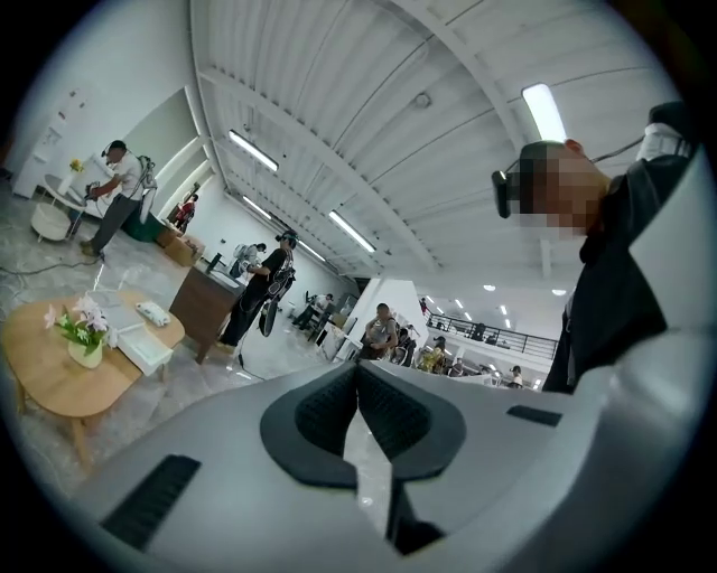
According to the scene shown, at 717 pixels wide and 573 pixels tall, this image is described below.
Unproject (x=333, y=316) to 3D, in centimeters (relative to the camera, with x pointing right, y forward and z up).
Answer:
(-70.8, 544.1, -118.4)

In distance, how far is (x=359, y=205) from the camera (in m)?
2.944

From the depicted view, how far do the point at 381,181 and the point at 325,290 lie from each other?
437.0 centimetres

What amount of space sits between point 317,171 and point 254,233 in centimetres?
407.8

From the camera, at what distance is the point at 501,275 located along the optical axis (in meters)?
2.261

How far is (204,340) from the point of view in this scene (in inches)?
45.21

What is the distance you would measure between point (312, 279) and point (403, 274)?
3132 mm

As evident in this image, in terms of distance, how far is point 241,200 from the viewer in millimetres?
5063

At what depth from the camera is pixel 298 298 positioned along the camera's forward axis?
548.1cm

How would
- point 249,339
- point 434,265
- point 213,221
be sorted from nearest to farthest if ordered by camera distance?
1. point 249,339
2. point 434,265
3. point 213,221

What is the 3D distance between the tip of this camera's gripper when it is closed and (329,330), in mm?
4305

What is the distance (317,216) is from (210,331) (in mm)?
3545

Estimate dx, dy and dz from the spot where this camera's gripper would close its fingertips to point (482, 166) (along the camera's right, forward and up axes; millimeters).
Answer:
(1285, 1156, 1215)

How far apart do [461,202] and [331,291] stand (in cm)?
499.4

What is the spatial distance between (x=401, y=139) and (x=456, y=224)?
1.375 metres

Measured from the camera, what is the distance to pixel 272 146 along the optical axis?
2.429 m

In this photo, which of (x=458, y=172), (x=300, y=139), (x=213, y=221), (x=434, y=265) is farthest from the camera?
(x=213, y=221)

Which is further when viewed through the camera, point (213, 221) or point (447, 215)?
point (213, 221)

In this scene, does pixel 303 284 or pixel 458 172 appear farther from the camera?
pixel 303 284

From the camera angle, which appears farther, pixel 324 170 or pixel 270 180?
pixel 270 180

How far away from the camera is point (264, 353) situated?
2302mm

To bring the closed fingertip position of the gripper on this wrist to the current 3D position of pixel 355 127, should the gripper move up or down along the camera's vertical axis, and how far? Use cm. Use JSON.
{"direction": "up", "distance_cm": 187.1}

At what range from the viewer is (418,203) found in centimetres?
221.0

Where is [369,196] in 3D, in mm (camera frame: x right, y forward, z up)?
(217, 2382, 1272)

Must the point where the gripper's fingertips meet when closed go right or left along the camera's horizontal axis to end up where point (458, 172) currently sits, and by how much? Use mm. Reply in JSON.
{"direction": "right", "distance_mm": 1134}

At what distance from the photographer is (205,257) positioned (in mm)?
4577

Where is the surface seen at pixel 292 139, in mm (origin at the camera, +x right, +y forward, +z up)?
(-984, 2127, 2256)
